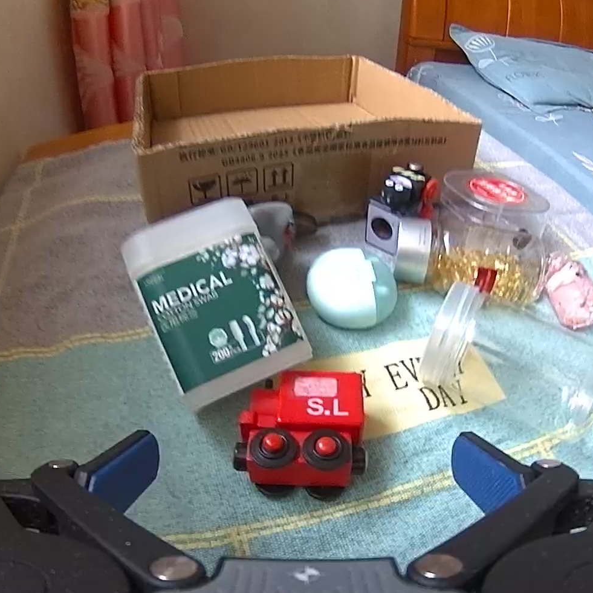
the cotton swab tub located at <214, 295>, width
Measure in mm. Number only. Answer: 60
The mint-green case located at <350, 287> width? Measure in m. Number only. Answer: 0.051
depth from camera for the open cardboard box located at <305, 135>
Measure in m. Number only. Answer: 0.264
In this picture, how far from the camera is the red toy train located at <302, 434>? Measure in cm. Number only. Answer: 17.6
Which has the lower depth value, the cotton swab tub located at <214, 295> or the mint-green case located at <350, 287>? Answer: cotton swab tub
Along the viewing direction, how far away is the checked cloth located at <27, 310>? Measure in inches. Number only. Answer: 9.9
